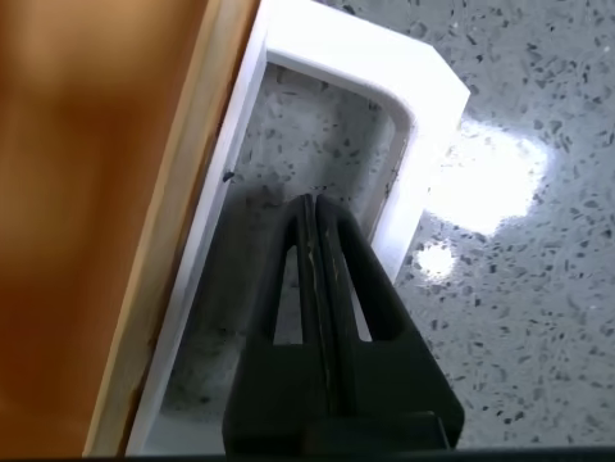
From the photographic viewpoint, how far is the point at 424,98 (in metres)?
0.101

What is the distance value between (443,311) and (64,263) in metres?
0.132

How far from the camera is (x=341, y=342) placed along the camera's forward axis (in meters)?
0.076

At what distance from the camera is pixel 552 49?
0.143 m

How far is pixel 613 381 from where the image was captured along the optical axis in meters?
0.167

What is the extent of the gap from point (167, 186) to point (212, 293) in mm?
80

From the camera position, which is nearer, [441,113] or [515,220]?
[441,113]

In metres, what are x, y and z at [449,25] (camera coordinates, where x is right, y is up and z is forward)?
(0.047, 0.069, 0.140)

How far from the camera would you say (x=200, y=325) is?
15.7cm

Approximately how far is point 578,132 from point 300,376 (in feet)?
0.447

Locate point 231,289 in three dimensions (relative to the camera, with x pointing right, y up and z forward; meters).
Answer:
(-0.029, -0.022, 0.155)

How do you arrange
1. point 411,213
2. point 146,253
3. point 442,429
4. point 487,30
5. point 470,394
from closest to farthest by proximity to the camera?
point 442,429
point 146,253
point 411,213
point 487,30
point 470,394

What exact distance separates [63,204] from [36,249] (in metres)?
0.016

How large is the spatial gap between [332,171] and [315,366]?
0.089m

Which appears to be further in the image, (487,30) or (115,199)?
(487,30)

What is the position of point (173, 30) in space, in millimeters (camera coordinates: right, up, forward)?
(-37, 55, 111)

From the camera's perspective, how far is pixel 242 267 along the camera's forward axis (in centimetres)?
15.3

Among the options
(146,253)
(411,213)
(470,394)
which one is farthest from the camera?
(470,394)

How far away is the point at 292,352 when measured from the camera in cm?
7.4

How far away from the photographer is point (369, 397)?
67mm

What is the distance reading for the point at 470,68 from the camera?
5.64 inches

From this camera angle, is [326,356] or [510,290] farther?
[510,290]
